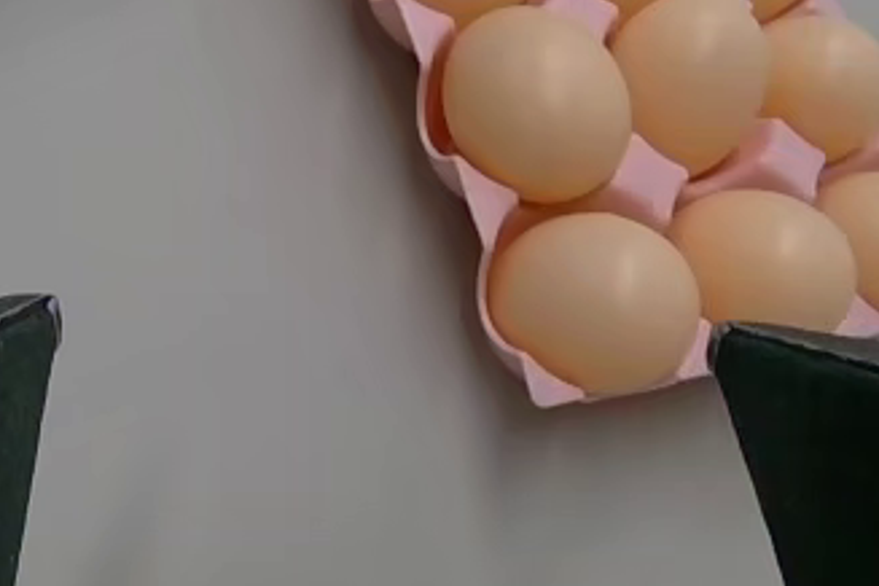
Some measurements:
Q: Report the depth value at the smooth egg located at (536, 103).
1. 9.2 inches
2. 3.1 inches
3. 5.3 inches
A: 1.
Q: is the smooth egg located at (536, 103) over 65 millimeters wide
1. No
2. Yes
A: 1.
